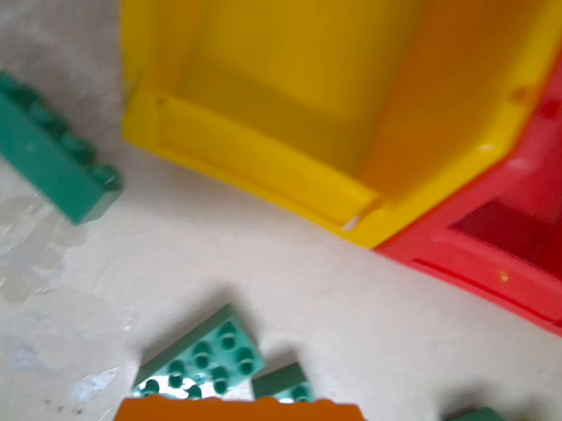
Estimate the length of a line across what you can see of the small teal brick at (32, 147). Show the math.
Real size ≈ 2.7 cm
Edge pixels: (15, 167), (61, 117)
Size in pixels = √((61 − 15)² + (167 − 117)²) = 68 px
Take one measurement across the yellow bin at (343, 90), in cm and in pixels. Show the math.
Real size ≈ 13.1 cm
Edge pixels: (127, 107), (533, 107)
Size in pixels = 533 − 127 = 406 px
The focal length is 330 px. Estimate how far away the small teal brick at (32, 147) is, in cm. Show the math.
Distance from the camera = focal length × real size ÷ size in pixels = 330 × 2.7 ÷ 68 = 13.1 cm
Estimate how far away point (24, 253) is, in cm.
16.9
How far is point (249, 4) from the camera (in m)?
0.155
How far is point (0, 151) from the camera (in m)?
0.131
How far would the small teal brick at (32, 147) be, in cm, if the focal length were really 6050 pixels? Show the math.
Distance from the camera = focal length × real size ÷ size in pixels = 6050 × 2.7 ÷ 68 = 240.2 cm
